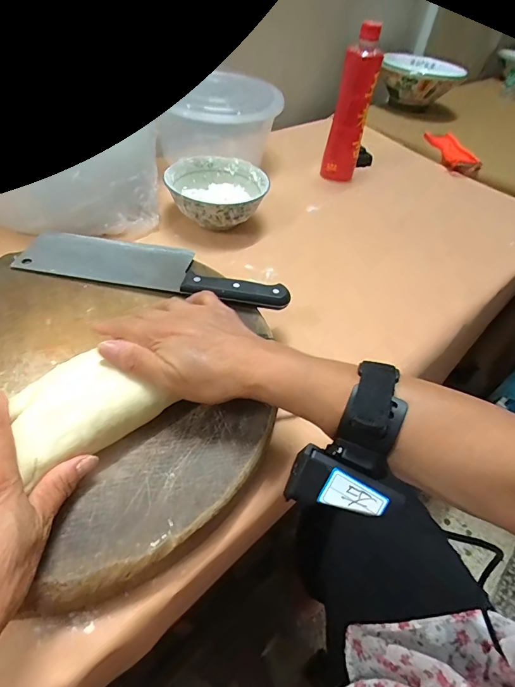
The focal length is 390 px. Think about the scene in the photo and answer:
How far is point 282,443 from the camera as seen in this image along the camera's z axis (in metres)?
0.35

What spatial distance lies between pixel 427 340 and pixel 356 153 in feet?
1.27

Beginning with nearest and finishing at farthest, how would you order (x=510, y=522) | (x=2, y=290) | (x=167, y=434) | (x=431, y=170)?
1. (x=510, y=522)
2. (x=167, y=434)
3. (x=2, y=290)
4. (x=431, y=170)

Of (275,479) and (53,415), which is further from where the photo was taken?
(275,479)

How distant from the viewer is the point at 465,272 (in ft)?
1.96

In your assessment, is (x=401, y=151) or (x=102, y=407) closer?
(x=102, y=407)

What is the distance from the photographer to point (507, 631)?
0.36m

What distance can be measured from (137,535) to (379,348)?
38.7 cm

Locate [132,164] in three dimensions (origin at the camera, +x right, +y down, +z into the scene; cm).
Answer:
(-16.8, -24.1, 52.6)

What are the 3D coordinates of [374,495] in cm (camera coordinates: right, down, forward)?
(7.6, 9.8, 25.3)

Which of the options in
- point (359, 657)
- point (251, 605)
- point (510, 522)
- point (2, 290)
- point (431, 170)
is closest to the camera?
point (510, 522)

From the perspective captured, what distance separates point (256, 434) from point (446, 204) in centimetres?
57.2

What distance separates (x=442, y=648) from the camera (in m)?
0.35

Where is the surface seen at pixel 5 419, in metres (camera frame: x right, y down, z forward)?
(-0.156, 0.047, 0.243)

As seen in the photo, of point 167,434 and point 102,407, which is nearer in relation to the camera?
point 102,407

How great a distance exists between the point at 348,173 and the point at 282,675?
101.2 centimetres

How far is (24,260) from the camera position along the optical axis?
0.42 metres

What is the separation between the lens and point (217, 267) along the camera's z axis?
0.53m

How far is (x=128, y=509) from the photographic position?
10.30 inches

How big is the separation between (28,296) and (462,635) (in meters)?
0.52

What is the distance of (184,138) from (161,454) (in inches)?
24.24

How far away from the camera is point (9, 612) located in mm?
192

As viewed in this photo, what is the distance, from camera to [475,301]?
1.749ft
